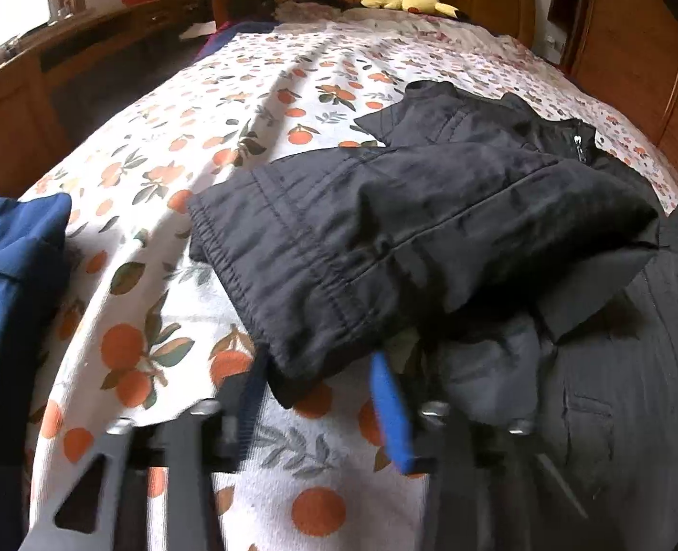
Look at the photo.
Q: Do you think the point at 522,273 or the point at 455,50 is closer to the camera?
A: The point at 522,273
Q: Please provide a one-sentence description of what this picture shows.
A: A robotic or hand-held gripper is positioned over a bed with a fruit-patterned sheet, on which a dark jacket lies with one sleeve extended across it and a blue fabric item rests at the left edge.
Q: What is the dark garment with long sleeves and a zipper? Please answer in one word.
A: Jacket
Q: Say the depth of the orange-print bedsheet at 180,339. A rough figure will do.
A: 132 mm
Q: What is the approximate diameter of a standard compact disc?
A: 12 centimetres
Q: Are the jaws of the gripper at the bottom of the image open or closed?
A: Open
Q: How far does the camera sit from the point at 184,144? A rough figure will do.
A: 239 mm
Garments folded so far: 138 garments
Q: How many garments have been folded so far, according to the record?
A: 138 garments
